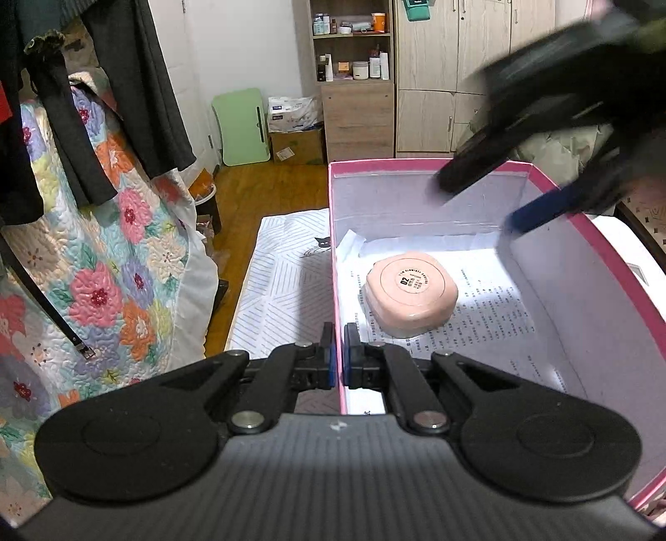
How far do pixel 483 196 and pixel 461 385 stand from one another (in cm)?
25.2

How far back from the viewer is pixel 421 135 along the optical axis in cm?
185.5

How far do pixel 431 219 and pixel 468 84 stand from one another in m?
1.81

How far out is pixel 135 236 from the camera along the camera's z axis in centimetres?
79.2

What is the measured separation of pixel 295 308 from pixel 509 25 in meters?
2.10

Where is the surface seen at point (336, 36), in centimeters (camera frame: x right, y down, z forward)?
(0.6, -127.9, 147.8)

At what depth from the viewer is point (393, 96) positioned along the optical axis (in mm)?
1688

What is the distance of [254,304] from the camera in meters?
0.28

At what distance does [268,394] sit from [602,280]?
23.8cm

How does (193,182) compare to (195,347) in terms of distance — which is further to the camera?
(193,182)

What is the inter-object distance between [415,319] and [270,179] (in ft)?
6.34

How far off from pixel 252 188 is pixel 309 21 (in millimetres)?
1130

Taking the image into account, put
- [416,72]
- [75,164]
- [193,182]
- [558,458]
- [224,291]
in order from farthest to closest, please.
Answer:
[416,72]
[193,182]
[224,291]
[75,164]
[558,458]

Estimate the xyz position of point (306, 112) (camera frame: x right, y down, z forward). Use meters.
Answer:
(-0.184, -0.948, 1.883)

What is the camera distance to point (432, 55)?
4.882 feet

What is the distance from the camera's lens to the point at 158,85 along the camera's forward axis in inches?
22.76

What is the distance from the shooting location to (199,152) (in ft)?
6.21

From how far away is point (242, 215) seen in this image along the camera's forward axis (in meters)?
1.71

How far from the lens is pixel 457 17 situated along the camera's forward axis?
1.30 m

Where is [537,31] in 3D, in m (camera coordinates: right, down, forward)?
(1.304, -1.456, 1.263)

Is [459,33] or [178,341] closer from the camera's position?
[178,341]

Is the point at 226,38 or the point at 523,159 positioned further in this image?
the point at 226,38

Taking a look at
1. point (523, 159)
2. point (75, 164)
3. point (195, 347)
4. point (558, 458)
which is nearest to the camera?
point (558, 458)
